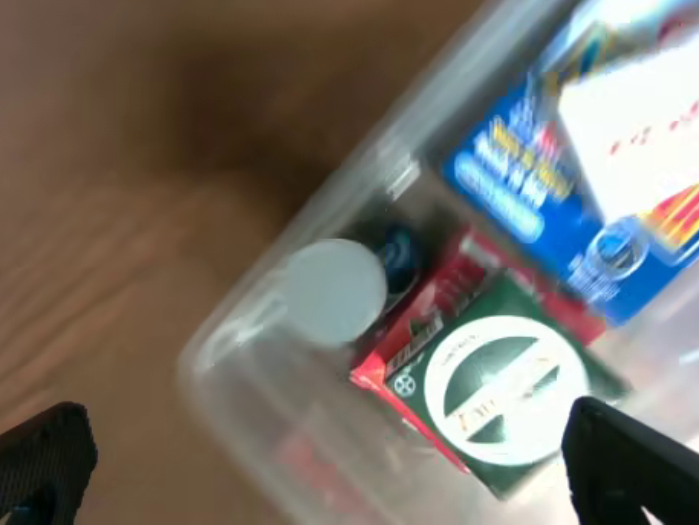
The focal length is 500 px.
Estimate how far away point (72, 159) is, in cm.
28.1
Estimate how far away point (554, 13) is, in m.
0.23
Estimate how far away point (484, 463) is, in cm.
18.6
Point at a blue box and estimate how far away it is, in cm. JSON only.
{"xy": [557, 219], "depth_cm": 20.5}
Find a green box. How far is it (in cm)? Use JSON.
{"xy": [503, 388], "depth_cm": 18.2}
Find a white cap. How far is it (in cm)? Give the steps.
Location: (334, 290)
Edge pixels: (296, 330), (366, 248)
Size in pixels = sqrt((366 - 296)**2 + (330 - 248)**2) = 108 px
True size ~ 3.2 cm
Depth = focal length * true size / size in pixels = 500 * 3.2 / 108 = 14.8 cm
